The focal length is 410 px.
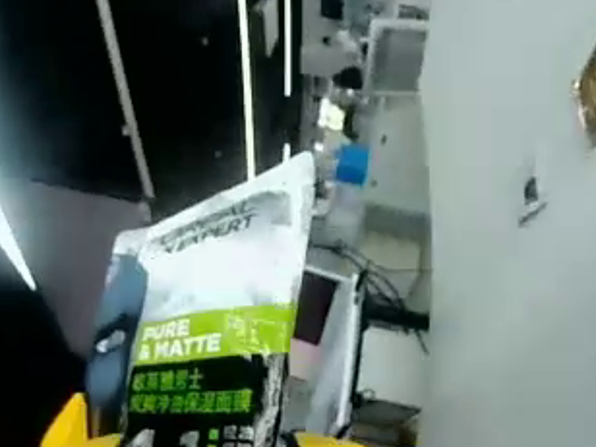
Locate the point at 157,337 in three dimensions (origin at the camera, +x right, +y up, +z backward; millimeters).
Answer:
(-52, -43, -145)

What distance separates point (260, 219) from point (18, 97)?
8.278 feet

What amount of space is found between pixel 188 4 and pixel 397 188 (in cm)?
254.0

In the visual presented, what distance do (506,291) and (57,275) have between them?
79.4 centimetres

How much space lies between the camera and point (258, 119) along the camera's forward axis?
491.7 centimetres

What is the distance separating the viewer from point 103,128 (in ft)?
8.995

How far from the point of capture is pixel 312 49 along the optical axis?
463.1 cm

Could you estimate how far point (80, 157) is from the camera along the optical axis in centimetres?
258.3

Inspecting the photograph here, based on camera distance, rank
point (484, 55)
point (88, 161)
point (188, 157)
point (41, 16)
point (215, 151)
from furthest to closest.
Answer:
point (215, 151), point (188, 157), point (88, 161), point (41, 16), point (484, 55)

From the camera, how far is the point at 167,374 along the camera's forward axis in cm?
13.2

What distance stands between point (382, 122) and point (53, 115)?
2.114 m

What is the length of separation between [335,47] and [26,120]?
11.593 feet

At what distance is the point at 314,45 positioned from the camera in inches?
180.77

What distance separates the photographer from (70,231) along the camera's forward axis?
61.5 cm

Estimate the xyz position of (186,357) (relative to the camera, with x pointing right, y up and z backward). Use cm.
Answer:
(-3.7, -4.6, -13.2)

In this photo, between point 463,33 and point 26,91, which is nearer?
point 463,33

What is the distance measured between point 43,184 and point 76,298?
327 mm

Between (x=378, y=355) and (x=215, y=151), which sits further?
(x=215, y=151)

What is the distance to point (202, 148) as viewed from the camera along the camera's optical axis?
14.018 feet

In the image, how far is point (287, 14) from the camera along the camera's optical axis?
14.874 ft

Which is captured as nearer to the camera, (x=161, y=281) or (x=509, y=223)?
(x=161, y=281)

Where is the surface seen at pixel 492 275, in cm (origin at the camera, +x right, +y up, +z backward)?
(21.2, -5.0, -40.6)

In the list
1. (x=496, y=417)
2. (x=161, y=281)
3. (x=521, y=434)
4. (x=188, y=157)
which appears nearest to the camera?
(x=161, y=281)
